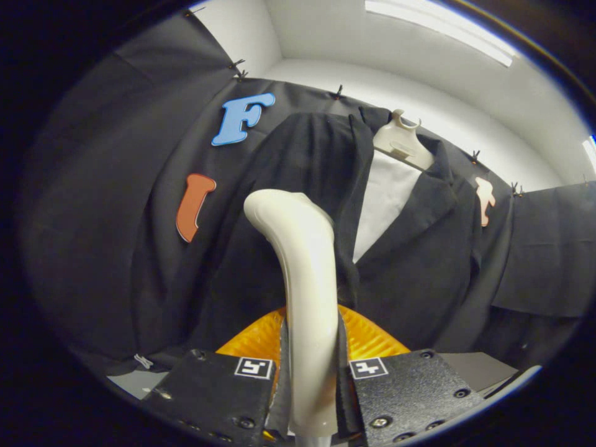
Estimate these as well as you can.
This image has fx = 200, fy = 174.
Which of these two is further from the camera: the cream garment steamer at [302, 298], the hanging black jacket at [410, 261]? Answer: the hanging black jacket
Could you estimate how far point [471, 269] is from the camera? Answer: roughly 20.8 cm
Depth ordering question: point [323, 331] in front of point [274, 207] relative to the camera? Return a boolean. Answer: true
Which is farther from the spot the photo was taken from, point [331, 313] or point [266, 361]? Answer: point [331, 313]
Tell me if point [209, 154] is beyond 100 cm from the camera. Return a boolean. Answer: false
